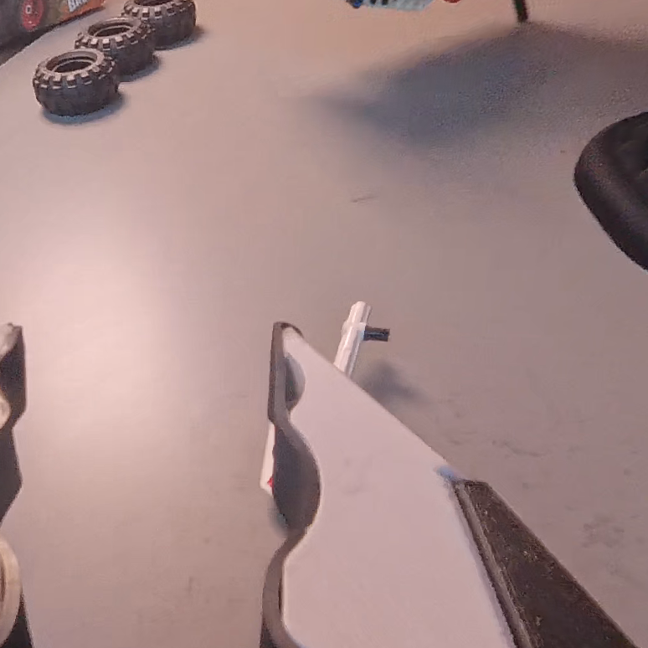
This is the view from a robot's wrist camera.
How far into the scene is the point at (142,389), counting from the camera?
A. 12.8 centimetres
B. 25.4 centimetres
B
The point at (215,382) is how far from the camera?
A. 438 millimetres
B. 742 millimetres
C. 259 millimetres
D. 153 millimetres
C
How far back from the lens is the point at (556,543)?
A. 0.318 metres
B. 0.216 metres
B
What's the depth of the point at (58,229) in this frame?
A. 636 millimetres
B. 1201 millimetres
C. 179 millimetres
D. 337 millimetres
D
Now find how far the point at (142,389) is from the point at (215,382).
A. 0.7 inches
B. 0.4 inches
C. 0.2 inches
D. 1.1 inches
D
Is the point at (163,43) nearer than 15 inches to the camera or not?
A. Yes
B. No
B
